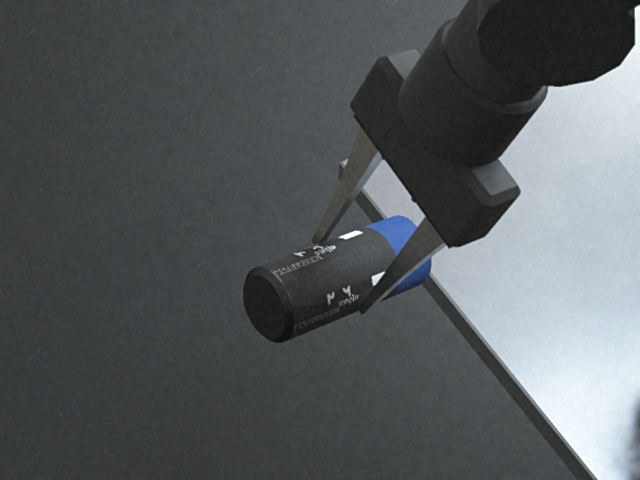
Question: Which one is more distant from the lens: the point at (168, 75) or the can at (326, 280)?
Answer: The point at (168, 75).

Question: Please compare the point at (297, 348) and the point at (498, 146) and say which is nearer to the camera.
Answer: The point at (498, 146).

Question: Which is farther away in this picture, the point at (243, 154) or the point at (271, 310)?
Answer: The point at (243, 154).

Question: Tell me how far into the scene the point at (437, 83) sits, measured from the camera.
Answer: 2.5 feet.

